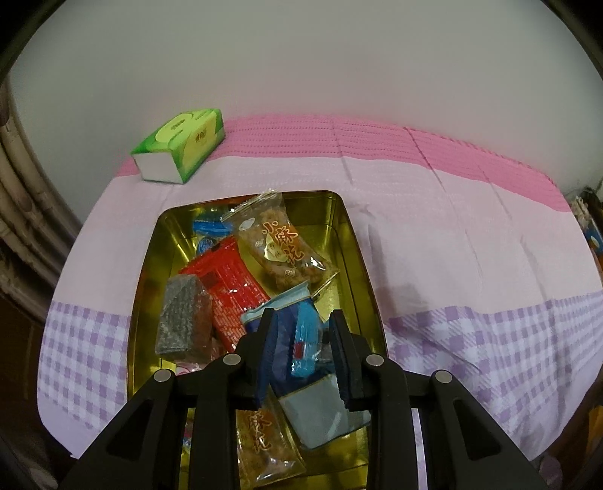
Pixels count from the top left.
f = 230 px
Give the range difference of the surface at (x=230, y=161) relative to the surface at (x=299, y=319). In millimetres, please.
163 millimetres
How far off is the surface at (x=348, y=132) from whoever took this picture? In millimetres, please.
379 millimetres
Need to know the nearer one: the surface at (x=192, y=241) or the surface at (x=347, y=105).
The surface at (x=192, y=241)
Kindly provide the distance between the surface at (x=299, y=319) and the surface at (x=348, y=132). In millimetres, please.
356 millimetres
